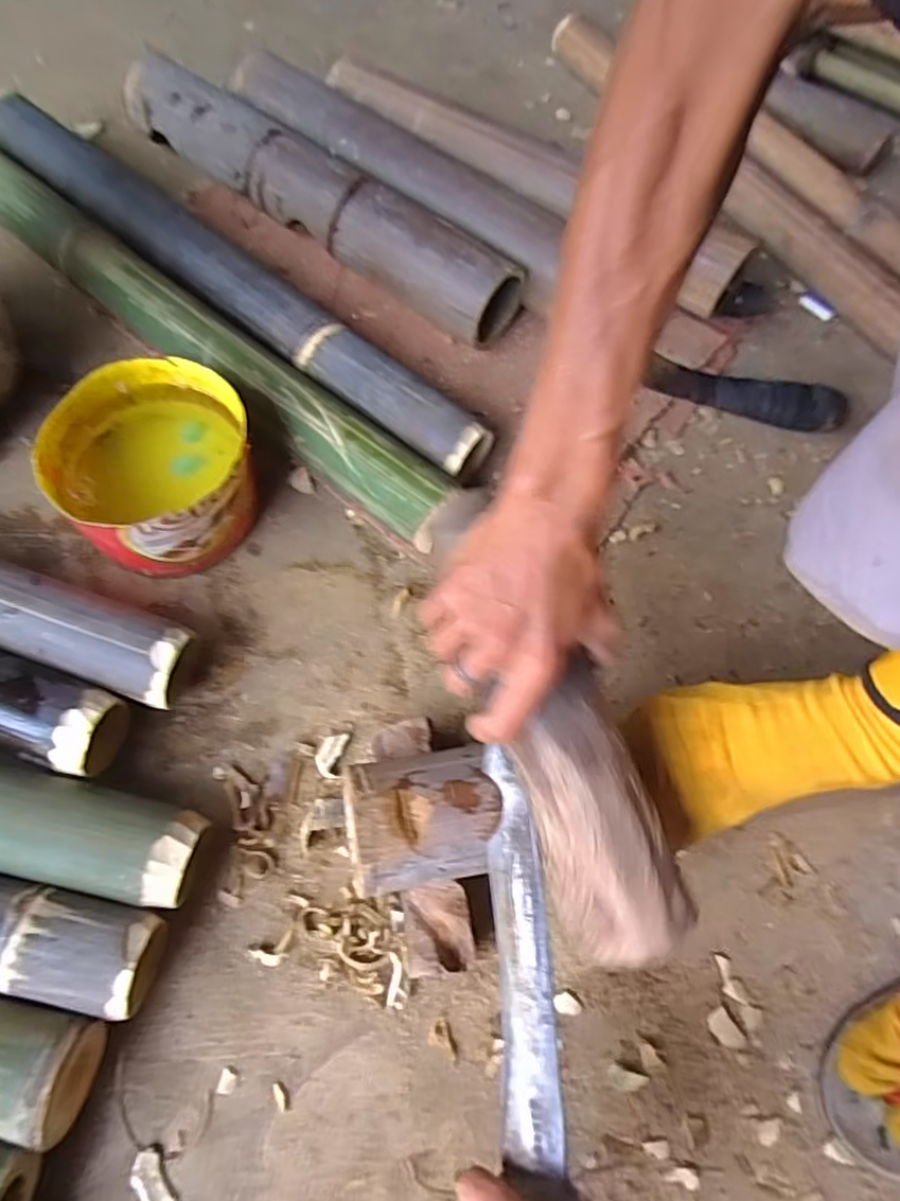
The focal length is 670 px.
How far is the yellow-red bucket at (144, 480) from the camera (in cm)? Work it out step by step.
Endpoints: (32, 467), (253, 467)
Physical size ≈ 18.4 cm
Size in the image = 253 − 32 = 221 px
Depth = focal length × physical size ÷ size in the image = 670 × 18.4 ÷ 221 = 55.8 cm
